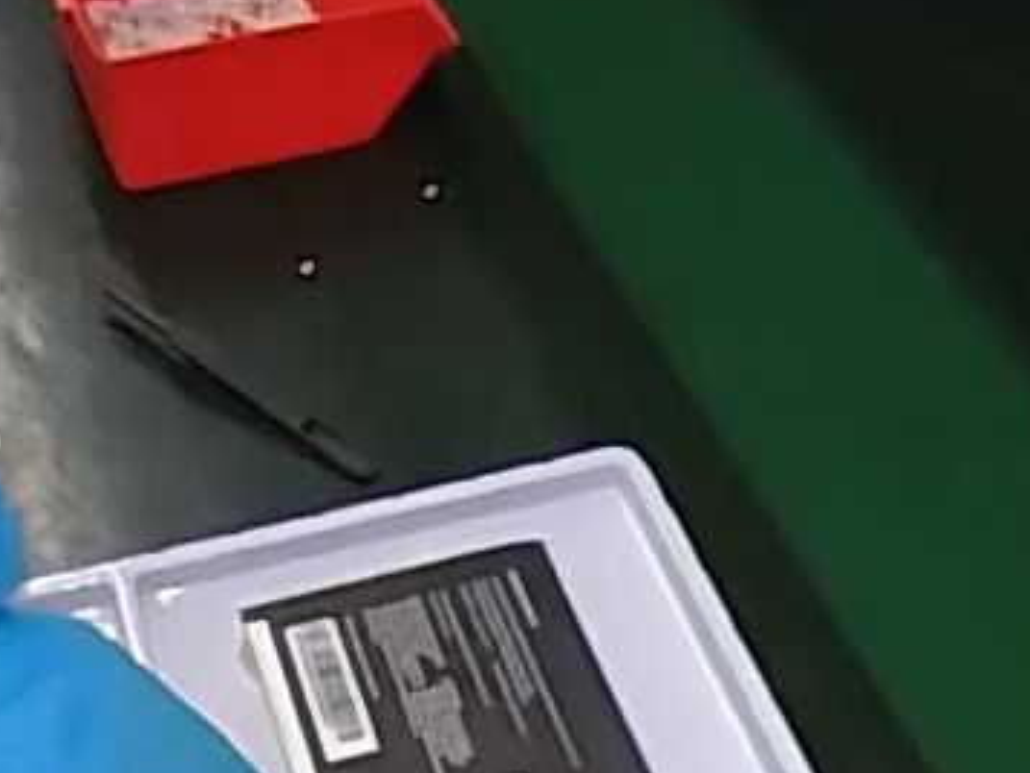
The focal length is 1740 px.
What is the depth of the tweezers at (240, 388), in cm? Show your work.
Opposite edges: (102, 299), (376, 483)
Physical size parallel to the image plane ~ 10.6 cm
Size in the image = sqrt((376 - 102)**2 + (483 - 299)**2) = 330 px
Distance from the camera = focal length * physical size / size in the image = 1740 * 10.6 / 330 = 55.9 cm
